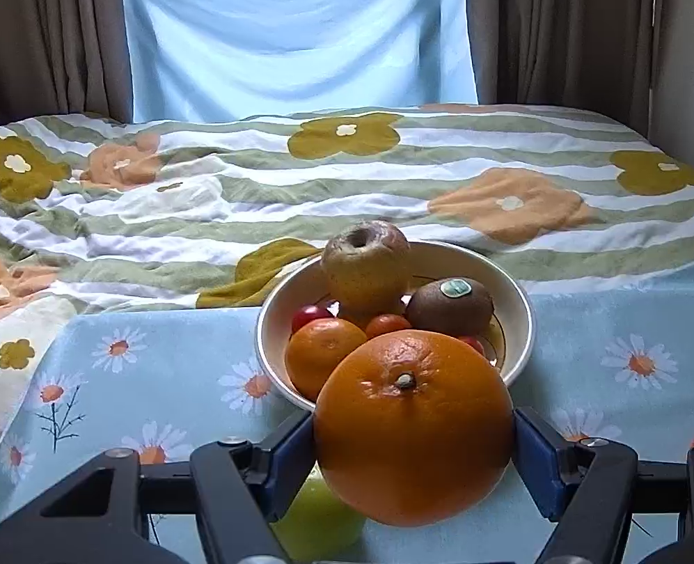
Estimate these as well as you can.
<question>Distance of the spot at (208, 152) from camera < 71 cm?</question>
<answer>No.</answer>
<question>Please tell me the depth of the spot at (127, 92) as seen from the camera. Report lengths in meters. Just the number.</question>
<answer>1.552</answer>
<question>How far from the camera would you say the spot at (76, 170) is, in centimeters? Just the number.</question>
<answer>121.9</answer>
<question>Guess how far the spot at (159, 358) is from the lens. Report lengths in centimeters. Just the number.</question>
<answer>40.6</answer>
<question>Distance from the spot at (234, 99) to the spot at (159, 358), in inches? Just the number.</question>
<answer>54.5</answer>
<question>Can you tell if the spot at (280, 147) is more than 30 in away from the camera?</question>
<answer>Yes.</answer>
